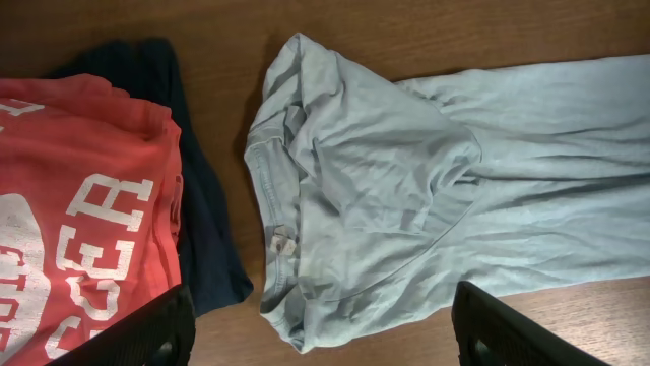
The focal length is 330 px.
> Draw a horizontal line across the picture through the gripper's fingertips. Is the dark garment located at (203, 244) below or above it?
above
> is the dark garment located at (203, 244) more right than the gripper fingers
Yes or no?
no
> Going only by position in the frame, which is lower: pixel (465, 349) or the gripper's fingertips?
pixel (465, 349)
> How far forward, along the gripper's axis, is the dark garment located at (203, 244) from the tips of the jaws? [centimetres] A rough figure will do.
~16 cm
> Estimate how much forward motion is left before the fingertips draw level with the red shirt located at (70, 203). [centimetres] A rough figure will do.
~13 cm
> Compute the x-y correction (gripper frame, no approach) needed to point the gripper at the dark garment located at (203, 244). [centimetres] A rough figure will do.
left 11 cm / down 10 cm
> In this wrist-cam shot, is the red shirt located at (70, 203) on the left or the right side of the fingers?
left
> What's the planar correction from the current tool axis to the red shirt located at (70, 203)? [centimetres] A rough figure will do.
left 18 cm / down 4 cm
